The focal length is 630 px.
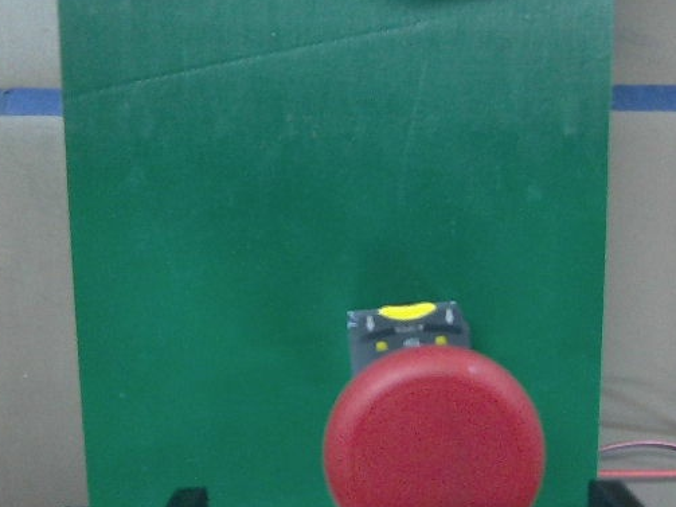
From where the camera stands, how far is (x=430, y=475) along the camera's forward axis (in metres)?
0.15

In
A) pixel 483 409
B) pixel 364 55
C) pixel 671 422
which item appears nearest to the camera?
pixel 483 409

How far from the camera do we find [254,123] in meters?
0.17

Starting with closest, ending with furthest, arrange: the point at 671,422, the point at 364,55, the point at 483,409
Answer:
1. the point at 483,409
2. the point at 364,55
3. the point at 671,422

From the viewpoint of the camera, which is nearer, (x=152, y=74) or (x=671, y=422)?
(x=152, y=74)

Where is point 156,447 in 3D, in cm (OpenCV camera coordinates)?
(-5.2, 5.6, 17.9)

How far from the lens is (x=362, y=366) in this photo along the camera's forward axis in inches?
6.72

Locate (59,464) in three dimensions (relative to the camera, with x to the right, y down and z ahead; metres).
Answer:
(-0.114, 0.086, 0.254)

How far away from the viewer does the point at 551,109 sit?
172 mm

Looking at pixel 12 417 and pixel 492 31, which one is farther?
pixel 12 417

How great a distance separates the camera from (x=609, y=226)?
0.25 m

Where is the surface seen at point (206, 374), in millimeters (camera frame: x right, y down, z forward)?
(-37, 34, 177)

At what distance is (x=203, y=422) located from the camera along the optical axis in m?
0.18

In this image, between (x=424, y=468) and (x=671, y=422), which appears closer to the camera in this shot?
(x=424, y=468)

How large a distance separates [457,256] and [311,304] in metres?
0.04

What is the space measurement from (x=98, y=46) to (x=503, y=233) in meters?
0.12

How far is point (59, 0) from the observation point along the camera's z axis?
0.553 ft

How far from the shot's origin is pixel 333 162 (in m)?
0.17

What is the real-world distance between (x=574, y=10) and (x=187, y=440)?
16.1 cm

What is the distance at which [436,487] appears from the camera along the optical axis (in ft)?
0.50

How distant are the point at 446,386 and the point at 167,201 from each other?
0.09m

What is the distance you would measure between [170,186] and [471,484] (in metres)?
0.11
